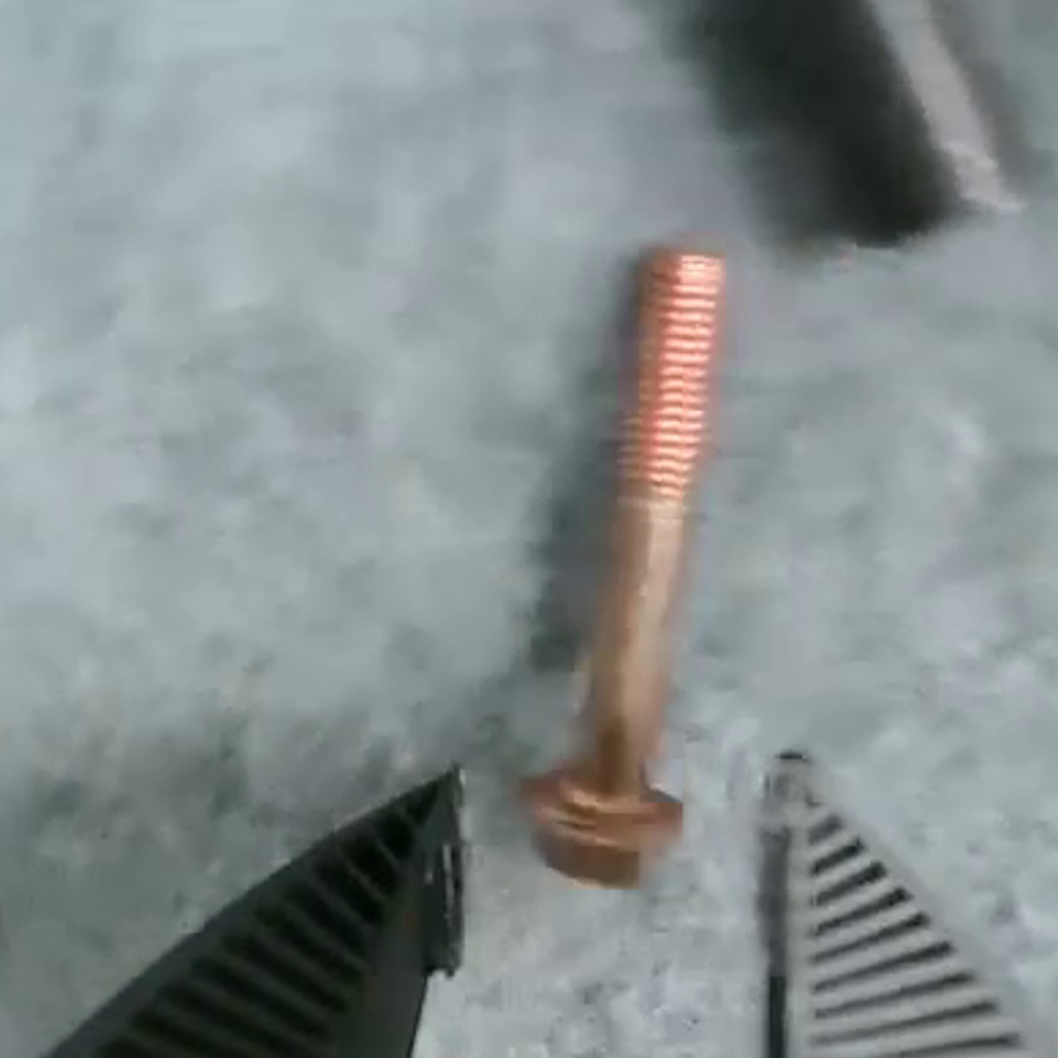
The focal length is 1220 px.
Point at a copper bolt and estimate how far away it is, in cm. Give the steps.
Location: (645, 520)
Opposite edges: (597, 886), (648, 251)
Span in pixels = sqrt((648 - 597)^2 + (886 - 251)^2) = 637 px
Real span: about 7.8 cm
Distance from the camera = focal length * real span / span in pixels = 1220 * 7.8 / 637 = 14.9 cm
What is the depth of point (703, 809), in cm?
17.5
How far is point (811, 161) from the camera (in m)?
0.138
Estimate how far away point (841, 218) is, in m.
0.141
